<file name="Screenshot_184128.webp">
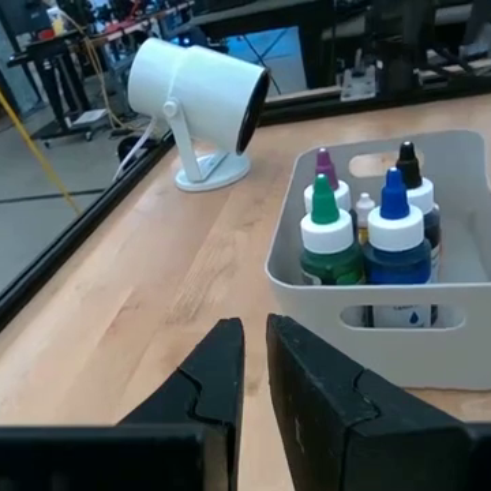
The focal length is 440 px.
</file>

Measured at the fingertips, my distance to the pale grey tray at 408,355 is 16.8 cm.
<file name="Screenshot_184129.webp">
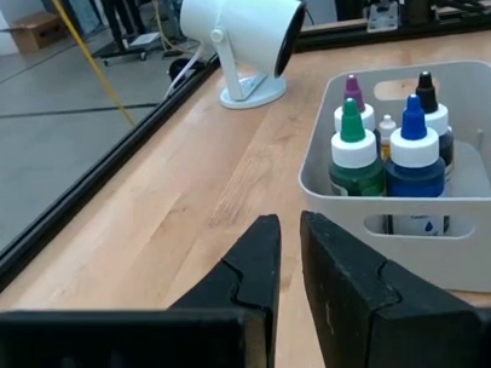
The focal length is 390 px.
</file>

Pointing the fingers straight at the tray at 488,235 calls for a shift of 12.3 cm right and 6.1 cm down.
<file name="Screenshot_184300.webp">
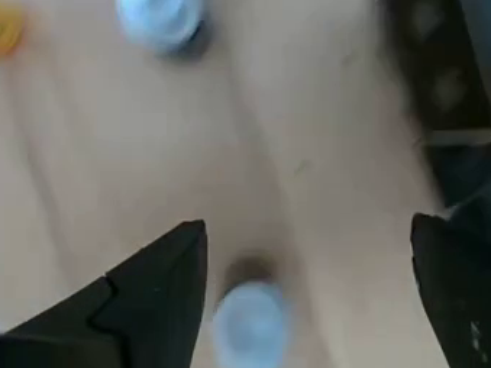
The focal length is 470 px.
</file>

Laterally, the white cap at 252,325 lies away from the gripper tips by 1.2 cm left.
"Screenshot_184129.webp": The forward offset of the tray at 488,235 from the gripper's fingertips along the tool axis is 9.2 cm.
